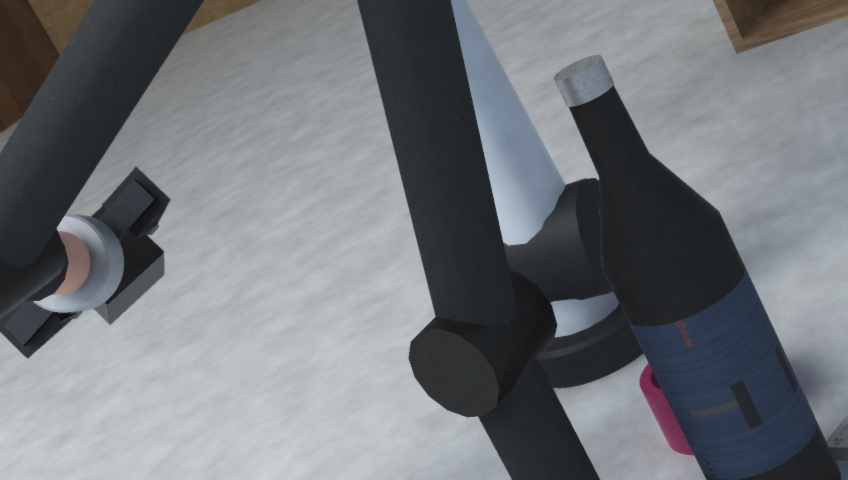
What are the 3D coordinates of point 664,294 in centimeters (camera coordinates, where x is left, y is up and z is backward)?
(-13.7, -3.1, -90.5)

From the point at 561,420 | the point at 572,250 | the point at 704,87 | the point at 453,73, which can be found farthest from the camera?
the point at 704,87

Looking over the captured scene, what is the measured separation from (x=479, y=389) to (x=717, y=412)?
14.5cm

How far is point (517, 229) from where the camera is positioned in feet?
4.081

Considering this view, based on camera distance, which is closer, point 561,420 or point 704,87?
point 561,420

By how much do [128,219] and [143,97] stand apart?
10.173 feet

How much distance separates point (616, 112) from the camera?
89.7 centimetres

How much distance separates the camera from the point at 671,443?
1097mm

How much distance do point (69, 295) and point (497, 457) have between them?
37.6cm

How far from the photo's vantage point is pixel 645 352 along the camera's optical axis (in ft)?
3.097

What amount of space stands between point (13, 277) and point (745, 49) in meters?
1.206

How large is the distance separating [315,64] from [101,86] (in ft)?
8.091

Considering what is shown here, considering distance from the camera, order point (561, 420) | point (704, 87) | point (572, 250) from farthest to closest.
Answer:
1. point (704, 87)
2. point (572, 250)
3. point (561, 420)

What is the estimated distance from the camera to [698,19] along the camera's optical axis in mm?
2122

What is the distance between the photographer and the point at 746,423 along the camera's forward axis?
0.929 m

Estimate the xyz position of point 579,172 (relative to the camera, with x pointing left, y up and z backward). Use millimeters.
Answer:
(-173, 75, -1769)

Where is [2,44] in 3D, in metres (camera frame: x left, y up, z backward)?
(1.328, 0.616, -5.008)

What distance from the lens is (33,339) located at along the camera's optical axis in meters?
1.052

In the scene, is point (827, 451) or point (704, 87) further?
point (704, 87)

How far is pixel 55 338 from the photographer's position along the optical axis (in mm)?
2227

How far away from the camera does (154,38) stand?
0.807m

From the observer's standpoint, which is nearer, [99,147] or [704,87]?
[99,147]

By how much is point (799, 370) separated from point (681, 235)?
0.266m
